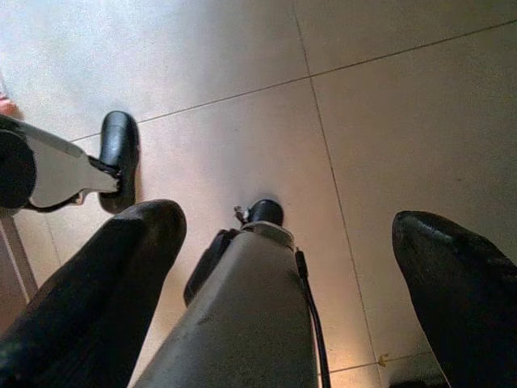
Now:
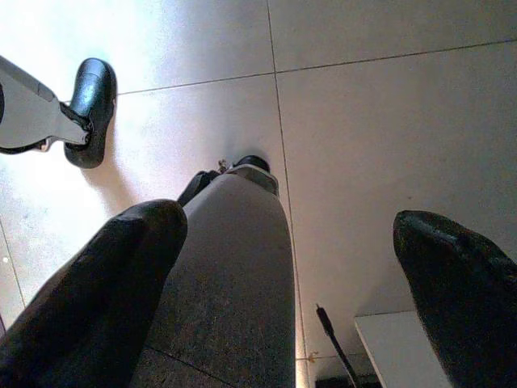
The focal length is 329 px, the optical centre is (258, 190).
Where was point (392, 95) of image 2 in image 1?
[424, 82]
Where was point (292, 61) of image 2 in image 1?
[325, 63]
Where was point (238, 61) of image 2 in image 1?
[274, 70]
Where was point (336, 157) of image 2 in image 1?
[379, 148]
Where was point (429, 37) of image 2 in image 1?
[453, 22]
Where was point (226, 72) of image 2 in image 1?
[263, 82]
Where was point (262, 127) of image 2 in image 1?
[302, 129]
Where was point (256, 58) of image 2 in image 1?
[290, 65]
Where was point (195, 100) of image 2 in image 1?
[236, 113]
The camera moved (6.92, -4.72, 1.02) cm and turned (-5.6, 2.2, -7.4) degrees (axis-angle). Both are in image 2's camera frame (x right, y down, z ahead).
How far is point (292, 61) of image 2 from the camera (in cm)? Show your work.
Same point in image 1: (325, 63)
Lens distortion: small
With the camera's turn undone = (325, 63) rotated by (5.6, -2.2, 7.4) degrees = (333, 35)
Parallax in x = 333 − 292 = 41 px
Pixels from centre = 333 − 258 = 75 px
Depth = (focal length × move right − pixels from centre × move ahead) / parallax = (329 × 6.92 − 75 × 1.02) / 41 = (2276.68 − 76.5) / 41 = 2200.18 / 41 = 53.7 cm
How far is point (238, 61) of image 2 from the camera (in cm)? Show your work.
Same point in image 1: (274, 70)
Lens distortion: small
With the camera's turn undone = (274, 70) rotated by (5.6, -2.2, 7.4) degrees = (280, 35)
Parallax in x = 280 − 238 = 42 px
Pixels from centre = 280 − 258 = 22 px
Depth = (focal length × move right − pixels from centre × move ahead) / parallax = (329 × 6.92 − 22 × 1.02) / 42 = (2276.68 − 22.44) / 42 = 2254.24 / 42 = 53.7 cm
